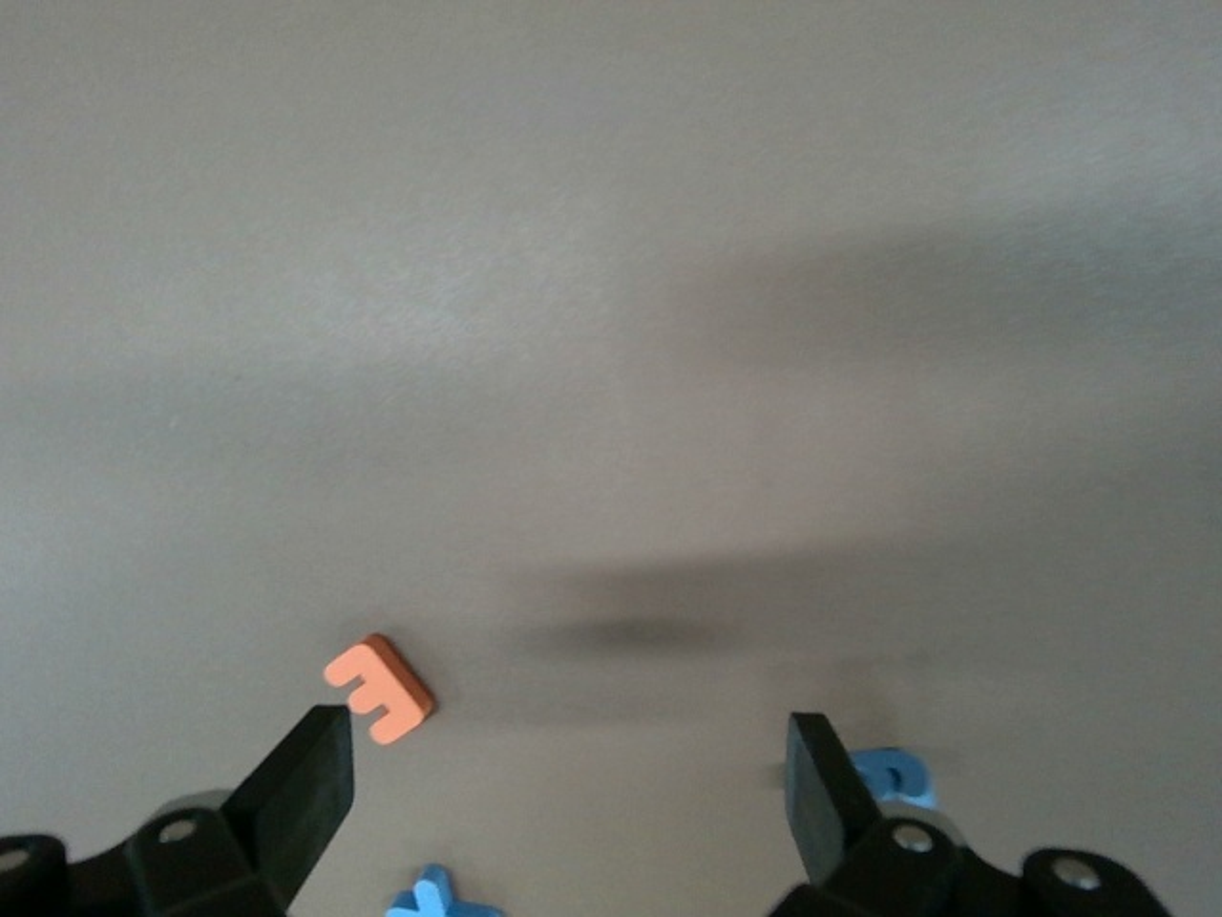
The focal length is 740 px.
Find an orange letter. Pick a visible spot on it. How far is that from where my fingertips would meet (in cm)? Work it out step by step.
Where the fingertips would meet: pixel (570, 746), depth: about 16.4 cm
Orange letter: pixel (379, 688), depth: about 22.9 cm
Forward = object depth - fingertip depth = 22.9 - 16.4 = 6.5 cm
Right of the fingertips: about -6.4 cm
Down from the fingertips: about 0.7 cm
Distance = sqrt(forward^2 + right^2 + down^2) = sqrt(6.5^2 + (-6.4)^2 + 0.7^2) = 9.1 cm
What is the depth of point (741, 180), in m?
0.188
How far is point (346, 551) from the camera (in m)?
0.229
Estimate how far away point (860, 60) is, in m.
0.178
